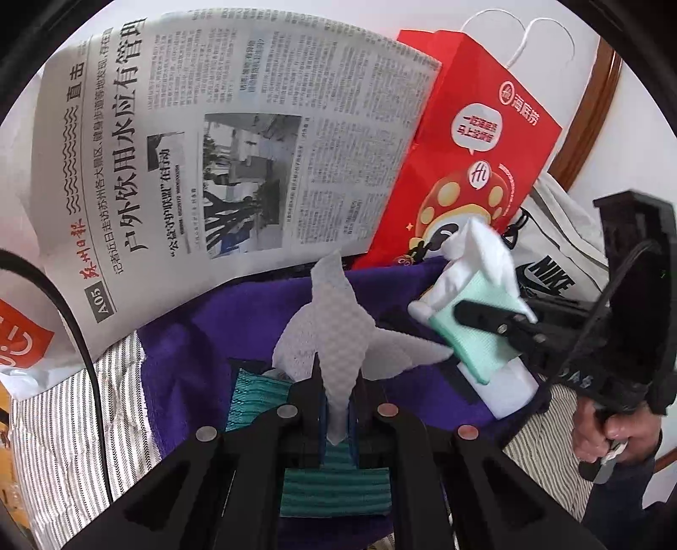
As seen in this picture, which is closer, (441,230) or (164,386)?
(164,386)

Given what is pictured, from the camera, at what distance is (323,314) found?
10.1 centimetres

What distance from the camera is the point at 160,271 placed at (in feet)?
0.46

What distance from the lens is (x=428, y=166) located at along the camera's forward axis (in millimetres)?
199

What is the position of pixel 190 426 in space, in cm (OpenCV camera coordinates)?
(-8.9, 8.2, 12.8)

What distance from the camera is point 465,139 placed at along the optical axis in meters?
0.18

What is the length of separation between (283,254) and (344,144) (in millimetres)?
100

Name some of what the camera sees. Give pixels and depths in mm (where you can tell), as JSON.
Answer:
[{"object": "white Nike bag", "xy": [559, 254]}, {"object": "Chinese newspaper", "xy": [220, 152], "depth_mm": 132}, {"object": "purple towel", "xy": [203, 339], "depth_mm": 183}, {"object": "white embossed tissue", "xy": [334, 339], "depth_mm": 100}, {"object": "teal ribbed cloth", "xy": [262, 394], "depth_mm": 140}]

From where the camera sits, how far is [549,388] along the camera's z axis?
20.2 cm

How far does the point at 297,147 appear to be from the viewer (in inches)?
5.91

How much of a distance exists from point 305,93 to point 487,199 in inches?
9.24

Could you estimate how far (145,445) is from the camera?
133mm

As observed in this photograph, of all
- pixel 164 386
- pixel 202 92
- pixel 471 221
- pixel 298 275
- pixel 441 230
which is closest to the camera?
pixel 202 92

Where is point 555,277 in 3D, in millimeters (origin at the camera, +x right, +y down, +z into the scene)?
(357, -27, 306)

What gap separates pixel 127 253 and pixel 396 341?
0.17 meters

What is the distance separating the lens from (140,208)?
0.12m

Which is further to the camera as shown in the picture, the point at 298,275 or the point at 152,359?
the point at 298,275

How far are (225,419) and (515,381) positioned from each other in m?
0.25
